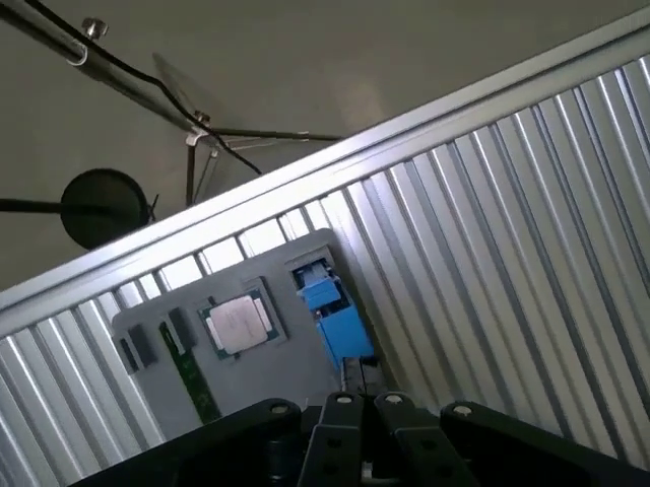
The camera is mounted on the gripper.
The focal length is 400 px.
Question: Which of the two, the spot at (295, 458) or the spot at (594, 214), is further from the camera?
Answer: The spot at (594, 214)

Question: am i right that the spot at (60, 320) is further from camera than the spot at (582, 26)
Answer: No

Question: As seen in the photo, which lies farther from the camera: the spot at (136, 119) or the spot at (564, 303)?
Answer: The spot at (136, 119)

